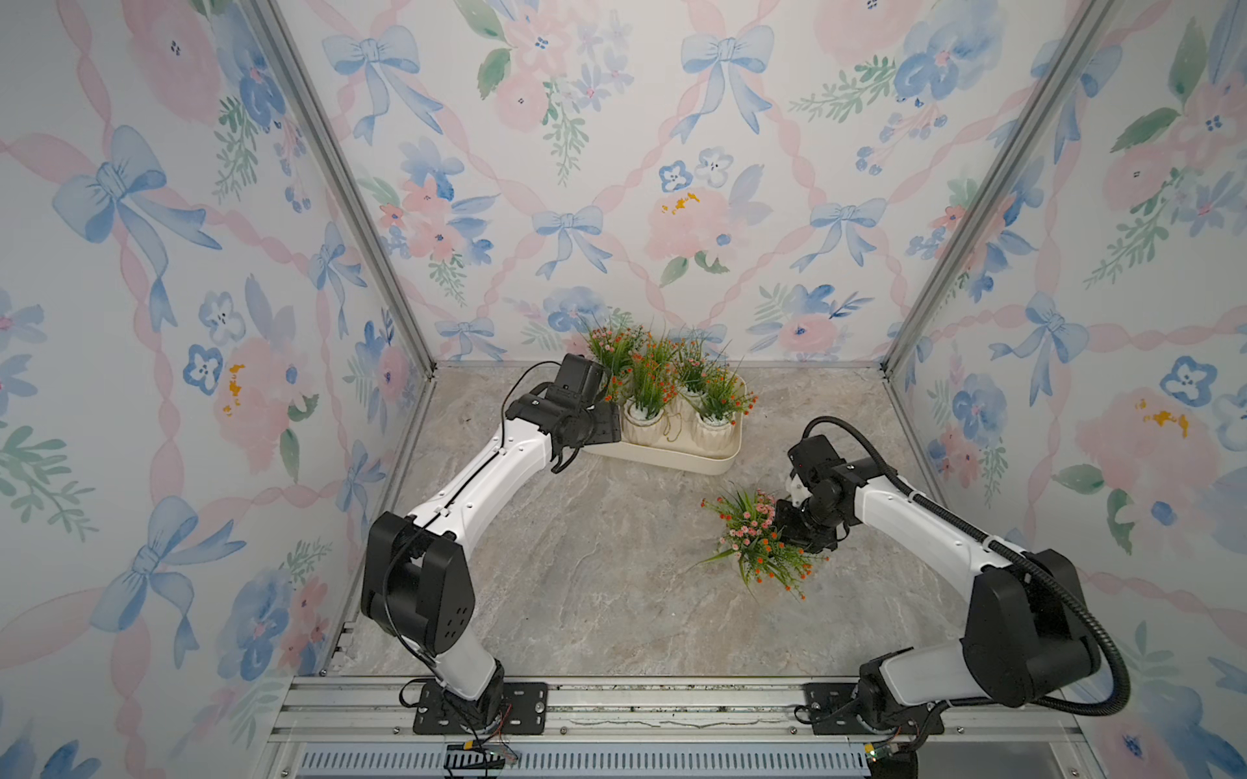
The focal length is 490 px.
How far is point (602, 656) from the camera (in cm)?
81.1
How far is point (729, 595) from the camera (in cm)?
87.6
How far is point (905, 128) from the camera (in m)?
0.847
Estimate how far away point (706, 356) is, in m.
1.058
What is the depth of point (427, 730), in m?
0.736
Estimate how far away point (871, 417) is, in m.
1.138
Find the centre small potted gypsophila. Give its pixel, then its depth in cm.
(691, 365), 103.9 cm
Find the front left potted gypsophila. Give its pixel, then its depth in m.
(723, 393), 0.983 m
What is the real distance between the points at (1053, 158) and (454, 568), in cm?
108.6
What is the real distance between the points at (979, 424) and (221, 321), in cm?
127.4
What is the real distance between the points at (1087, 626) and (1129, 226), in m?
0.600
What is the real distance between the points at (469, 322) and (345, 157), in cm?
40.2
